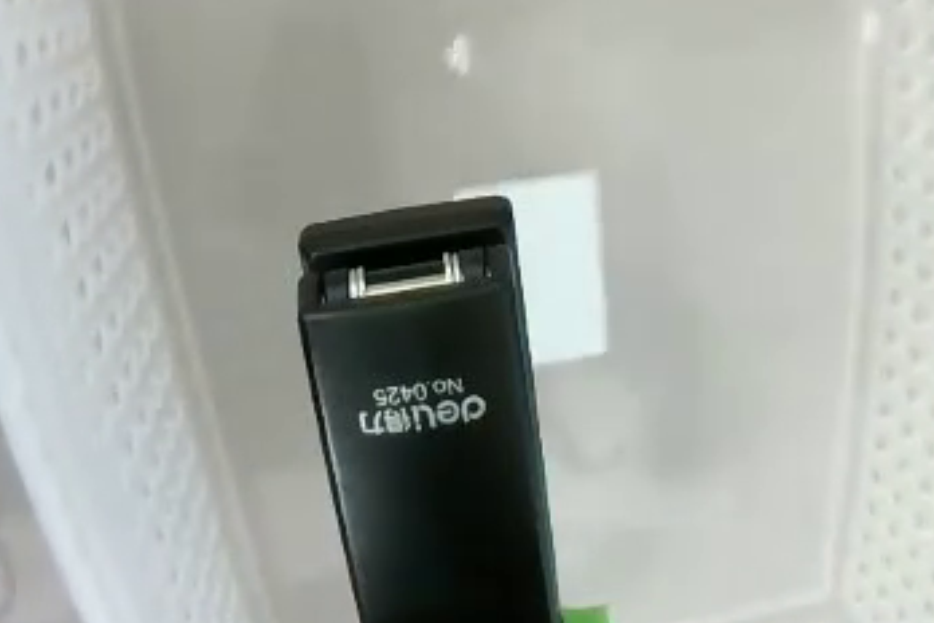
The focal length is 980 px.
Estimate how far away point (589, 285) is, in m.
0.246
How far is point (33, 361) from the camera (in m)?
0.162
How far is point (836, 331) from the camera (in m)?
0.262
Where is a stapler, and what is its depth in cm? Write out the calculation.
Position in the image: (452, 554)
Opposite edges: (350, 579), (552, 554)
Size in pixels = √((552 - 350)² + (579 - 554)²) = 204 px
True size ≈ 2.7 cm
Distance = focal length × true size / size in pixels = 980 × 2.7 / 204 = 13.0 cm
